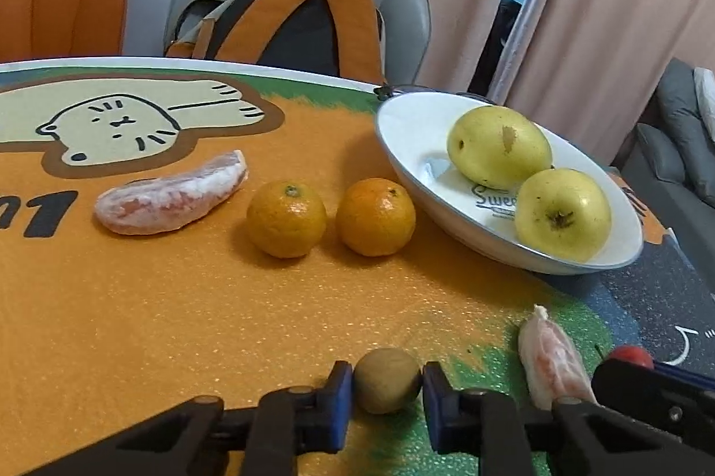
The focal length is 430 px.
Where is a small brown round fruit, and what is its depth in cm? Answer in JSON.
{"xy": [386, 379], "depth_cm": 14.6}
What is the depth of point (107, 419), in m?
0.127
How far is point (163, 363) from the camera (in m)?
0.152
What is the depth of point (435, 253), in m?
0.246
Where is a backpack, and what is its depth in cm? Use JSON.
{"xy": [283, 29], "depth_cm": 56.4}
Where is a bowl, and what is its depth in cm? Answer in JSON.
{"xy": [409, 139], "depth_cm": 29.4}
